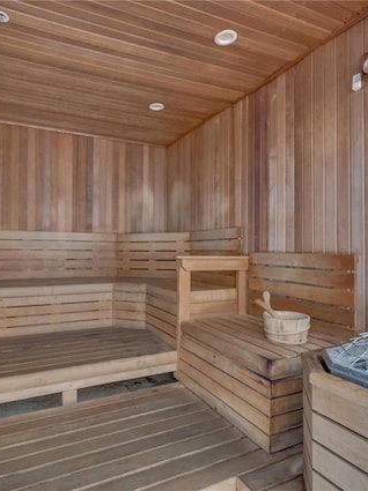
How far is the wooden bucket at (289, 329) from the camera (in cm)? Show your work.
Edge pixels: (263, 327), (310, 327)
True size ≈ 27.5 cm
Size in pixels = 310 - 263 = 47 px
Focal length ≈ 310 px
Depth = focal length * true size / size in pixels = 310 * 27.5 / 47 = 181.4 cm
